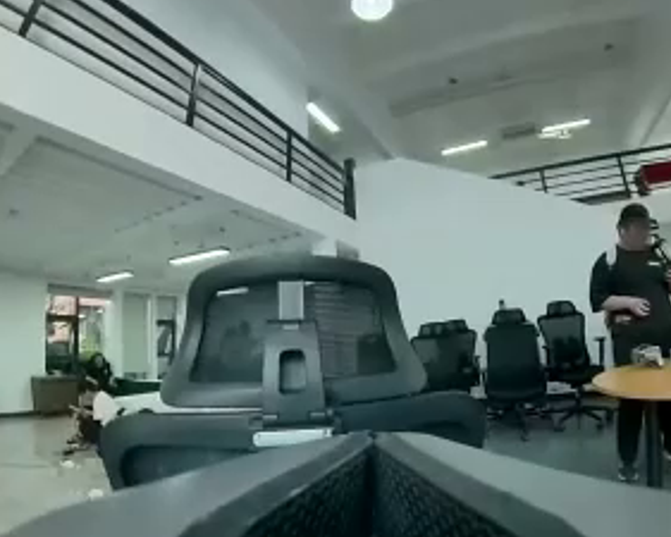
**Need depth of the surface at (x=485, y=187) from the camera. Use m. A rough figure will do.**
Somewhere near 4.2 m.

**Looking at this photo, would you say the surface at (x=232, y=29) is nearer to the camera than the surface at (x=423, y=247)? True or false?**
True

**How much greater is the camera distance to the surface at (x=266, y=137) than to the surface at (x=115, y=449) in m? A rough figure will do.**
Just about 3.4 m.

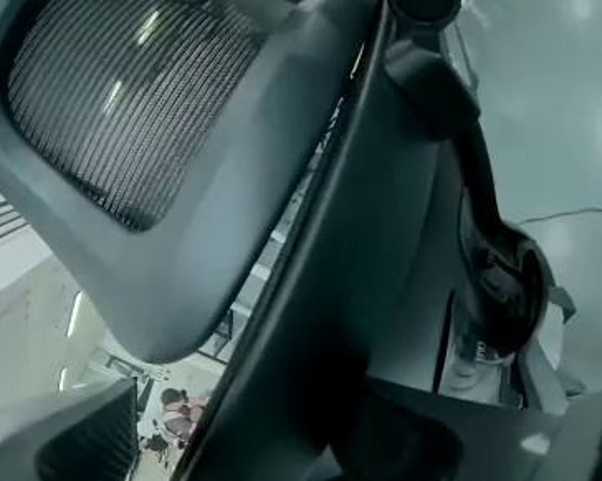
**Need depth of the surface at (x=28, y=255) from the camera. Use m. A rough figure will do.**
Somewhere near 1.4 m.

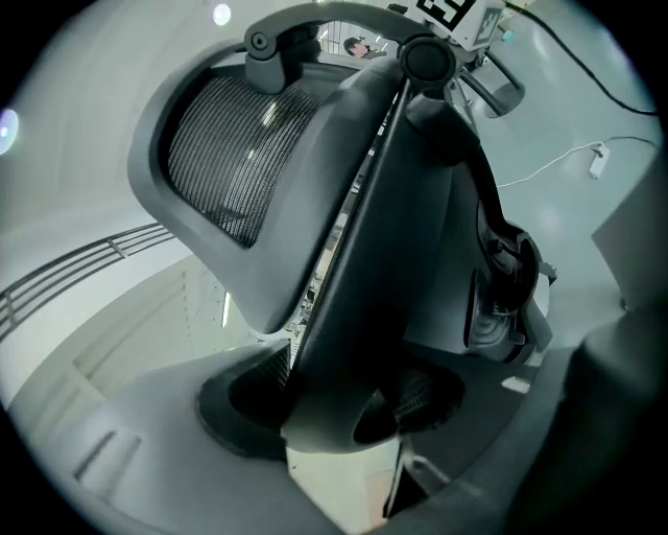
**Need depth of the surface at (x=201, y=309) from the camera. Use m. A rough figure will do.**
Somewhere near 2.3 m.

